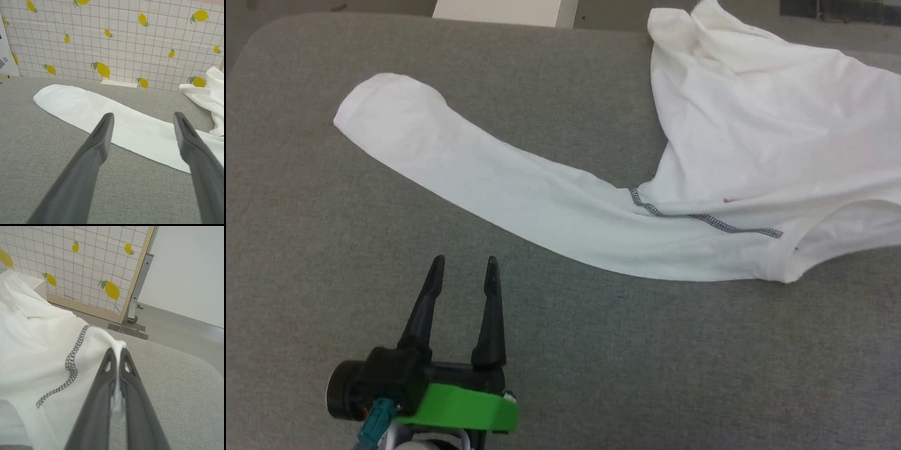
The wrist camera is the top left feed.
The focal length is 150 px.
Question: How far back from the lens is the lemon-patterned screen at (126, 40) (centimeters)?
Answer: 82.5 cm

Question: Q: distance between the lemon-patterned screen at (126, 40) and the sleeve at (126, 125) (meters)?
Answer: 0.688 m

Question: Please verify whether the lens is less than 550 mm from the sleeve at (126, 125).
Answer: Yes

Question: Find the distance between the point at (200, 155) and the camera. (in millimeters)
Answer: 66 mm

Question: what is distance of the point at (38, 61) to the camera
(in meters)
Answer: 1.035 m

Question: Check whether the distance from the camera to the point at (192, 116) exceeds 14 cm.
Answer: Yes

